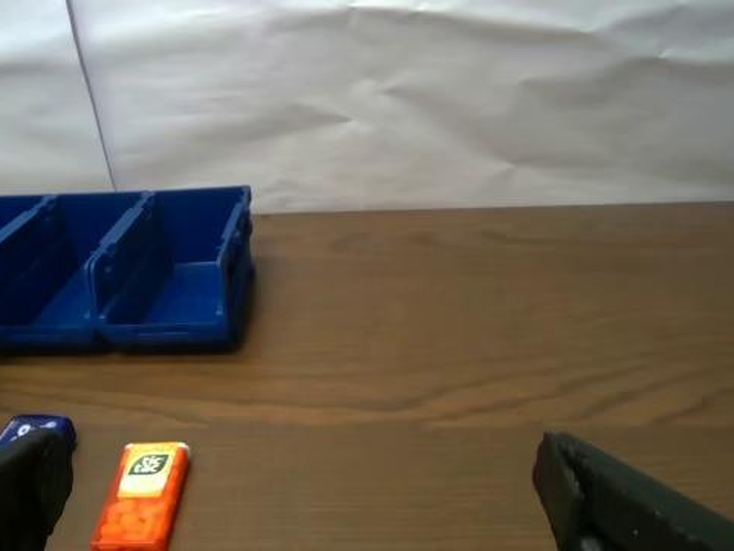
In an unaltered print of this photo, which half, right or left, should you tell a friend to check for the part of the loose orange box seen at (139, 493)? Left
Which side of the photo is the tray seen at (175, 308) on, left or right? Left
